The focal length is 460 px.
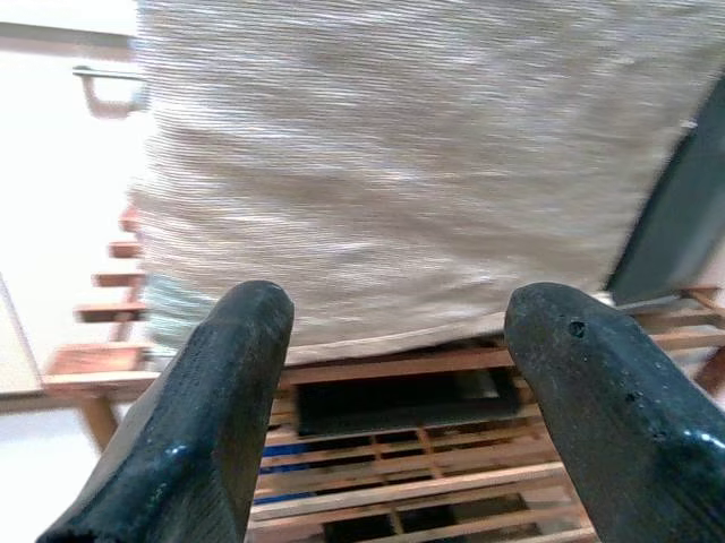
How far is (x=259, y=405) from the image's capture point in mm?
76

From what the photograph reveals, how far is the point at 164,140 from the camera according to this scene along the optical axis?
237 mm

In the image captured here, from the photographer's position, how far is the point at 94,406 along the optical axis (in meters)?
0.326

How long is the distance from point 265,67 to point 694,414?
219 millimetres

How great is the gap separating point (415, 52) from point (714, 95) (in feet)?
0.724

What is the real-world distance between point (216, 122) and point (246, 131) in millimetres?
15

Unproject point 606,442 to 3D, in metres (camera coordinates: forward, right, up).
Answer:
(0.067, 0.036, -0.026)

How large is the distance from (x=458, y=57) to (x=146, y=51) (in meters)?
0.154

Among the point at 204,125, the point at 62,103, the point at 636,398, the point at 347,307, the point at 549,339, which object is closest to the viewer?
the point at 636,398

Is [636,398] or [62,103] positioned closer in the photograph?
[636,398]

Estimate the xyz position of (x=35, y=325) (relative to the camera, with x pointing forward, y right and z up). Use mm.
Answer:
(832, -599, -109)

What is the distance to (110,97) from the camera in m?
0.649

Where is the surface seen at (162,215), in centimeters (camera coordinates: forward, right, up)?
(25.9, -11.4, 2.9)

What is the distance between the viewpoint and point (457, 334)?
0.358m

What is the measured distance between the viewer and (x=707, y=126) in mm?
319

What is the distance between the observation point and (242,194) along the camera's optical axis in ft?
0.834

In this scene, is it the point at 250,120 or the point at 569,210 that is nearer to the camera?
the point at 250,120

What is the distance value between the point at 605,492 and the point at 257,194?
22.2 cm

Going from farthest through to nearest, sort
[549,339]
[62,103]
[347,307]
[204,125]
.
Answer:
[62,103]
[347,307]
[204,125]
[549,339]

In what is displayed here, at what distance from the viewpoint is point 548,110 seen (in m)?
0.269

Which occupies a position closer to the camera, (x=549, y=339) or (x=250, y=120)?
(x=549, y=339)

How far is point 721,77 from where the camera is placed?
0.296 metres

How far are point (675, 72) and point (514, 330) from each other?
27.8 centimetres
